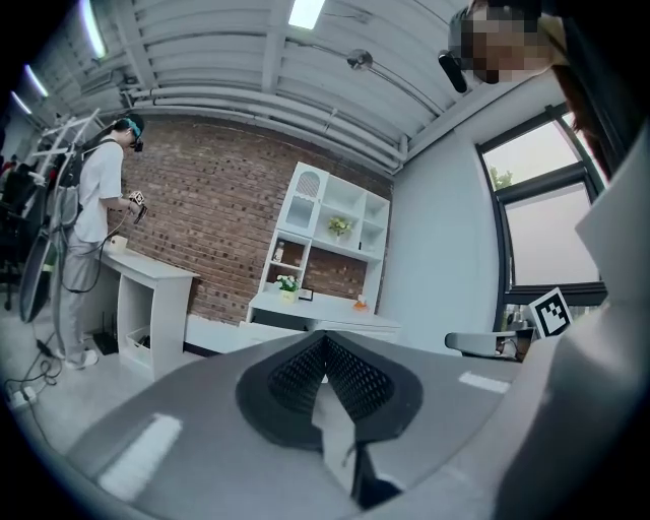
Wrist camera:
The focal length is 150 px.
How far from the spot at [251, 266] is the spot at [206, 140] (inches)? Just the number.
61.6
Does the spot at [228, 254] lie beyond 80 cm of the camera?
yes
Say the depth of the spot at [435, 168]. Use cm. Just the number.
142.6
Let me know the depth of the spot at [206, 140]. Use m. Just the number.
1.234
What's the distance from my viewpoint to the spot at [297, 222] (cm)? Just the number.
118.0
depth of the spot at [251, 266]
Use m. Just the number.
1.333
